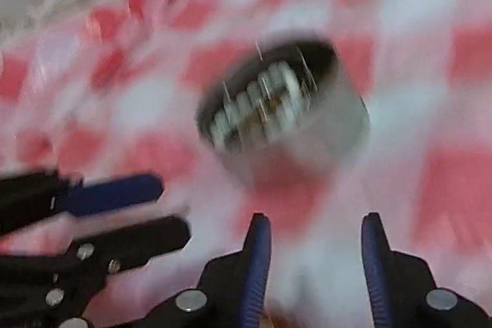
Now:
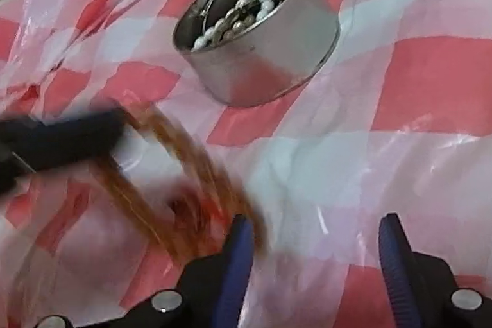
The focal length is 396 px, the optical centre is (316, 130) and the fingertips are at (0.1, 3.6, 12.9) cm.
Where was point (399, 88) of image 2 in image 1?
[432, 201]
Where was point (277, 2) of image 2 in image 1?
[305, 92]
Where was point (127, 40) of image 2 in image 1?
[146, 107]
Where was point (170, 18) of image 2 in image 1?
[192, 93]
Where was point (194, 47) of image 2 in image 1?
[216, 127]
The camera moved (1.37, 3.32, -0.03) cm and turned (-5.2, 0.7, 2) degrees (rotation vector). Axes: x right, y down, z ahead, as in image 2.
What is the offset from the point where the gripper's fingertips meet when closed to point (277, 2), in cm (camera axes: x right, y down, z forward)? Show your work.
Same point in image 1: (305, 92)
Lens distortion: too large to triangulate
Depth: about 23.7 cm
Right of the camera: about -2.5 cm
Down from the camera: about -8.0 cm
Offset = (right, down, depth) - fingertips = (-2.5, -8.0, 23.7) - (0.1, 3.6, 12.9) = (-2.6, -11.6, 10.8) cm
Between the fingers? no
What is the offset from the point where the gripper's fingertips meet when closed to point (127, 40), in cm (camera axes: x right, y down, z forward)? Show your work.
Same point in image 1: (146, 107)
Lens distortion: too large to triangulate
Depth: about 29.5 cm
Right of the camera: about -15.6 cm
Down from the camera: about -7.5 cm
Offset = (right, down, depth) - fingertips = (-15.6, -7.5, 29.5) - (0.1, 3.6, 12.9) = (-15.7, -11.1, 16.6) cm
Between the fingers? no
